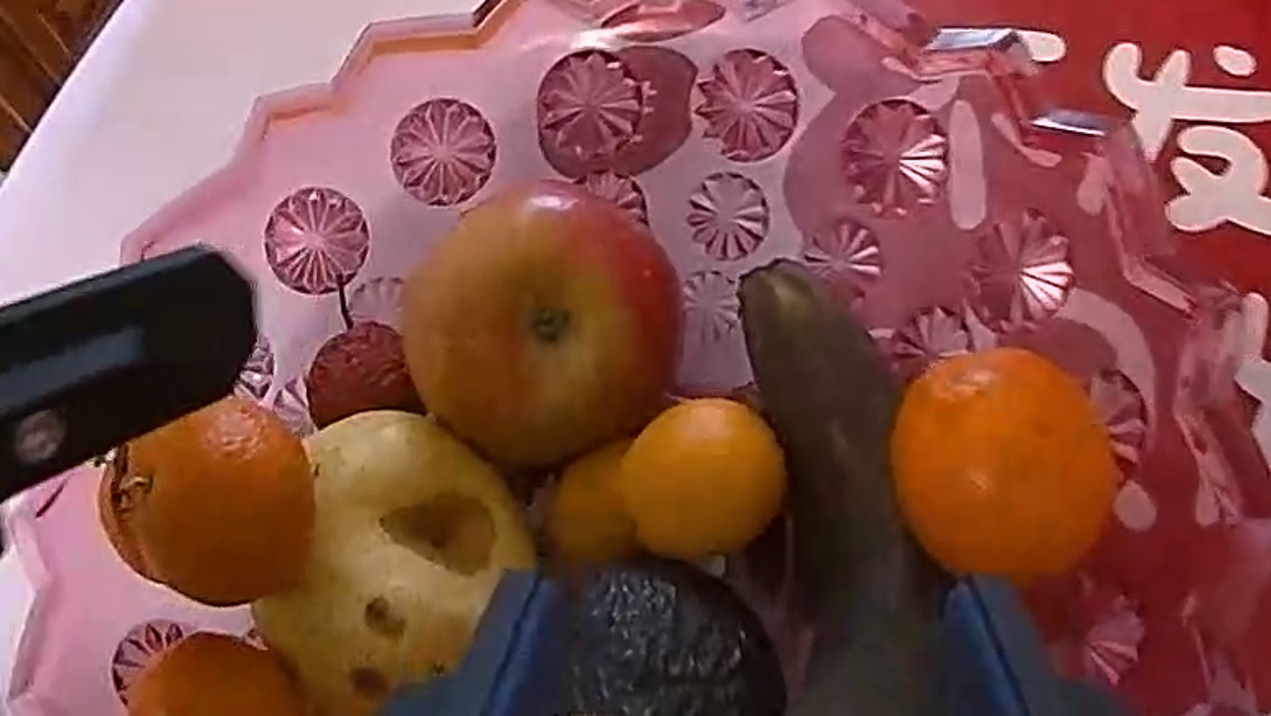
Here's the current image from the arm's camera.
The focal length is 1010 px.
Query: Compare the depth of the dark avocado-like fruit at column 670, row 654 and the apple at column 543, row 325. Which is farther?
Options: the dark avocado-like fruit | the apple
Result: the apple
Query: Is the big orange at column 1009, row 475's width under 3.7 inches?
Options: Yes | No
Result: Yes
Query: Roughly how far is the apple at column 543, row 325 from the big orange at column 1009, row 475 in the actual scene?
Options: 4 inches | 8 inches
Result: 4 inches
